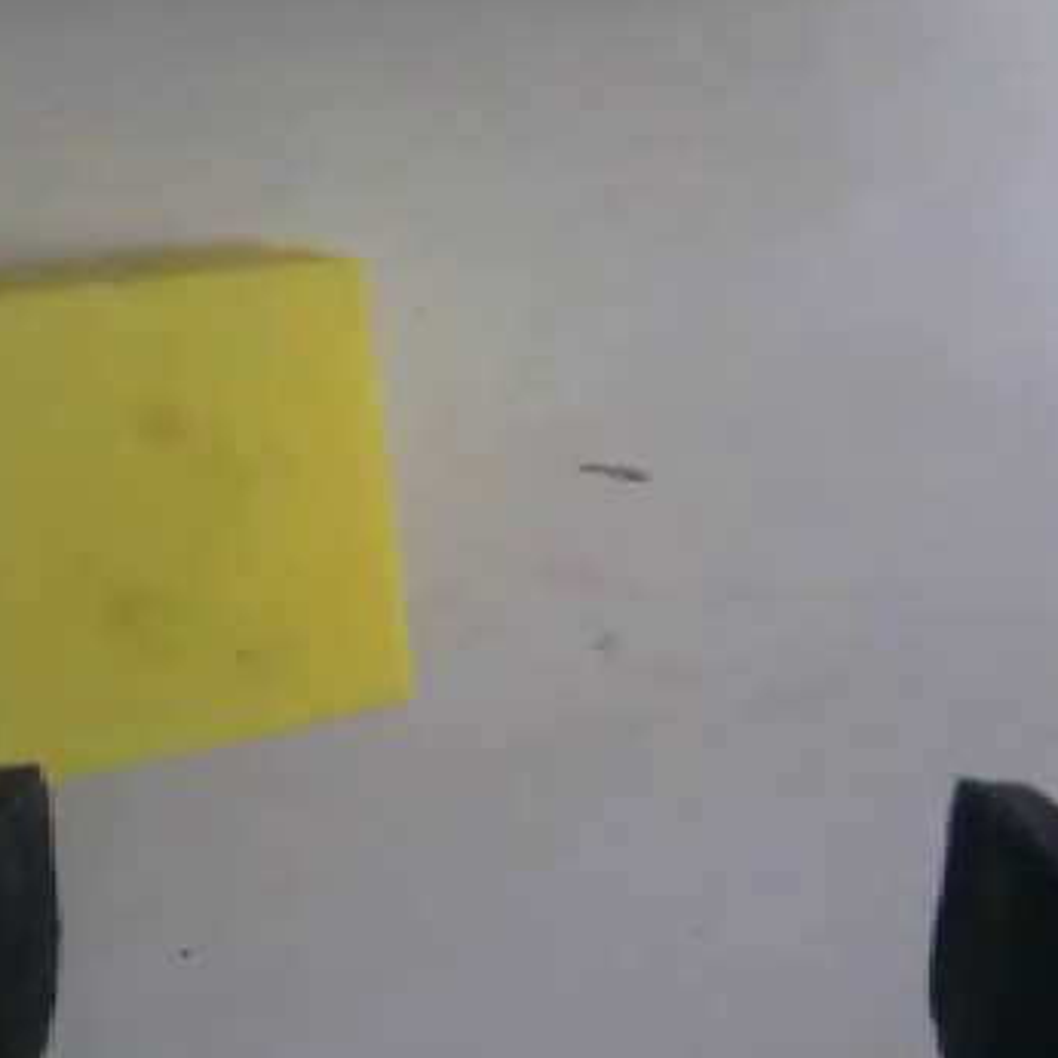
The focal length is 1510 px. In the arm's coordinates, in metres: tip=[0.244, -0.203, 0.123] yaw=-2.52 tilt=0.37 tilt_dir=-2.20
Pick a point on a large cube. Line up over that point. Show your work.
Large cube: pixel (127, 461)
Going straight down, the gripper lands at: (301, 601)
Offset right in the picture ≈ -0.020 m
Offset up in the picture ≈ 0.020 m
Picture right, in the arm's axes = (cos(yaw), sin(yaw)) = (cos(-2.52), sin(-2.52)) = (-0.813, -0.582)
Picture up, in the arm's axes = (-sin(yaw), cos(yaw)) = (0.582, -0.813)
Move = offset right × picture right + offset up × picture up = -0.020 × (-0.813, -0.582) + 0.020 × (0.582, -0.813) = (0.028, -0.005) m
New position = tip + move = (0.244, -0.203) + (0.028, -0.005) = (0.272, -0.208) m
Length of the move = √(0.028² + (-0.005)²) = 0.028 m
Lined up before moving (within 0.02 m)? 0.028 ≥ 0.02, so no
